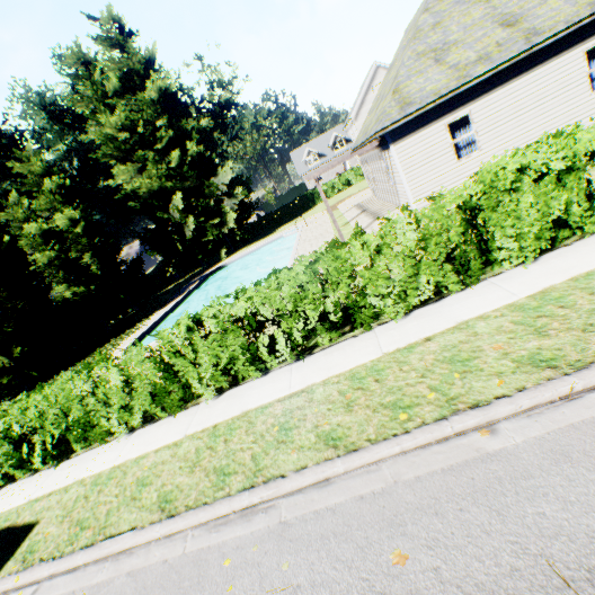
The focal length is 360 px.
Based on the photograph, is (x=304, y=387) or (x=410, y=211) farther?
(x=410, y=211)

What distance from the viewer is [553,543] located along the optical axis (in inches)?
101

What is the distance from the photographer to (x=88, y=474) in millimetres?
7109

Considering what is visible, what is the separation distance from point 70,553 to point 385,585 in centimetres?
479

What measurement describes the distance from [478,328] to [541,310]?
826 mm

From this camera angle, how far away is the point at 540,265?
6176 mm

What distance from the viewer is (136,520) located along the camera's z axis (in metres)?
4.99

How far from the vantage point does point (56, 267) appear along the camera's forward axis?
29.2 m

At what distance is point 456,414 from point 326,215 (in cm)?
2748

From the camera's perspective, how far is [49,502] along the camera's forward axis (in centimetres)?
683

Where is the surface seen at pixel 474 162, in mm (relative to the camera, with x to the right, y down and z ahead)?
(7013, -5264, 14643)

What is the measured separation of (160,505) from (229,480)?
118 cm

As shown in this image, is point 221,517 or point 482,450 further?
point 221,517

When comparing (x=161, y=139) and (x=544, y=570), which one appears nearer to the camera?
(x=544, y=570)

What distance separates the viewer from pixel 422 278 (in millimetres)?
6628

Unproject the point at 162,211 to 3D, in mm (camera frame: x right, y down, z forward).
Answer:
(-14276, -9026, 39031)

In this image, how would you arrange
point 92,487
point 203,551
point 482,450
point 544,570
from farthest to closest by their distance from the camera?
point 92,487, point 203,551, point 482,450, point 544,570

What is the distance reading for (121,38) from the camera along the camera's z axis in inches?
1403

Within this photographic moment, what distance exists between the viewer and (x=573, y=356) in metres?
3.98

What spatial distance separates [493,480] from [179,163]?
4039 centimetres

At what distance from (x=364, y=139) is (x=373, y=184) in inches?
203

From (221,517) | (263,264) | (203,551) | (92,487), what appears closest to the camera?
(203,551)

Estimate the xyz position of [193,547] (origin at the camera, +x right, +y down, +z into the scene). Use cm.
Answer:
(-127, 304, 419)
